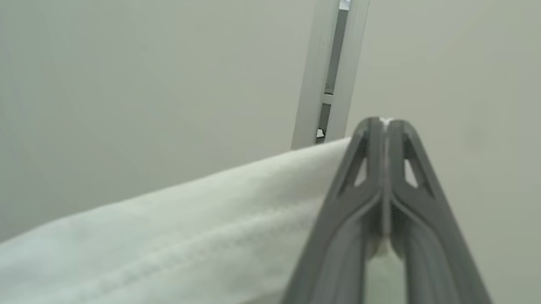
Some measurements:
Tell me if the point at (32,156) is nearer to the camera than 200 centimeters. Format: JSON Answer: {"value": true}
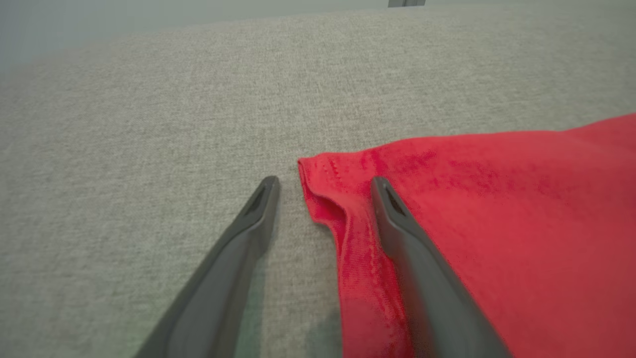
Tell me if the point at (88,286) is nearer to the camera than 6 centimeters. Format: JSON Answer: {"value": false}
